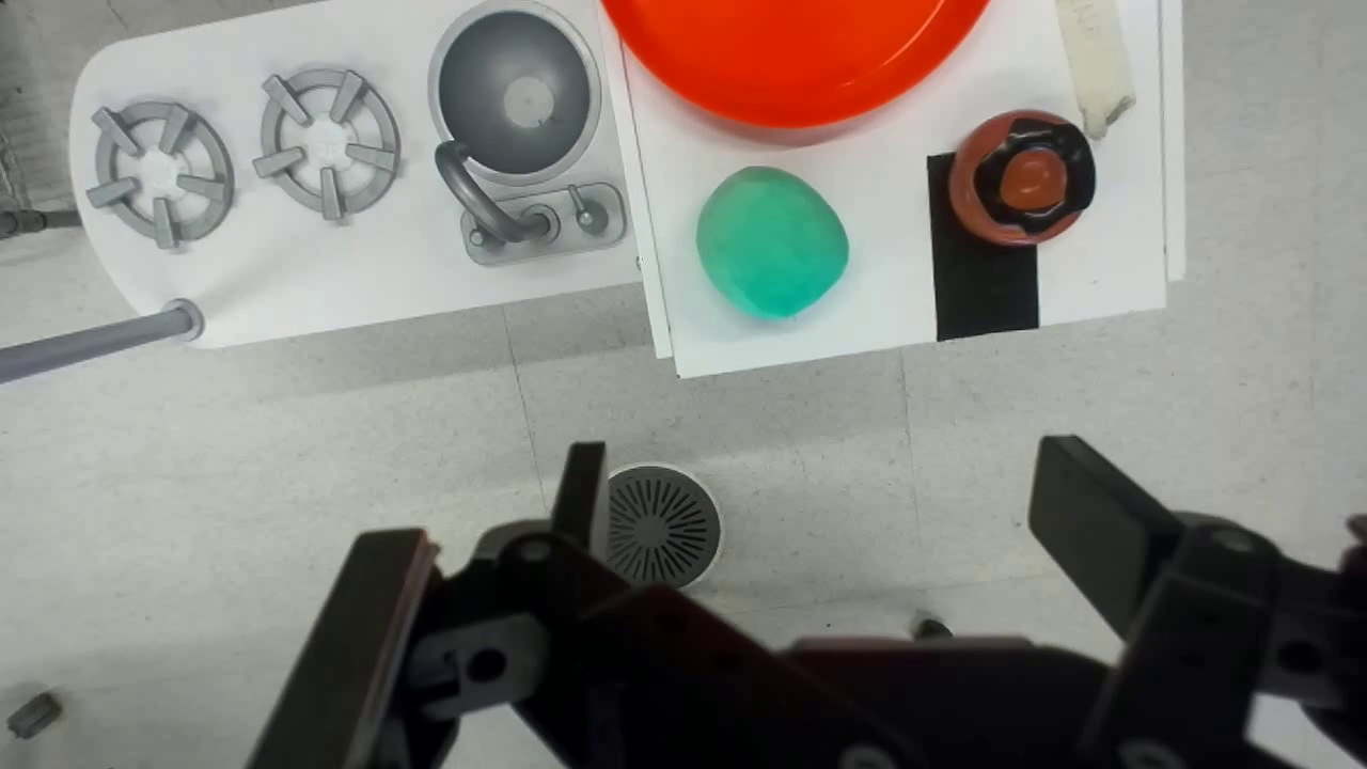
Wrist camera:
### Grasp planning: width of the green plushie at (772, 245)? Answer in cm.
6.5 centimetres, roughly.

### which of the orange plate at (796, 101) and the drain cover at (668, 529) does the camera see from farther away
I'd go with the drain cover.

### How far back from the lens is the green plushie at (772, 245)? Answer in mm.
Its depth is about 326 millimetres.

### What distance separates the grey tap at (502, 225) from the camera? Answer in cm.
About 61.1 centimetres.

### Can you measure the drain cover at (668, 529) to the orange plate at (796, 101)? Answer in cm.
Somewhere around 98.4 centimetres.

